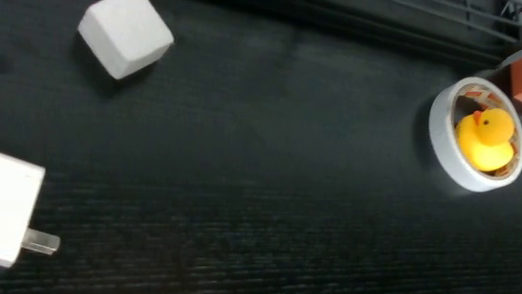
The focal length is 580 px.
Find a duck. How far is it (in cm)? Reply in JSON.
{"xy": [486, 139], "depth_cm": 46.3}
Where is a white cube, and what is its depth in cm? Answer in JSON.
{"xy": [125, 31], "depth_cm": 31.9}
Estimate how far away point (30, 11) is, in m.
0.32
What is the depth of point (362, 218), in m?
0.41
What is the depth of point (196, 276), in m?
0.33
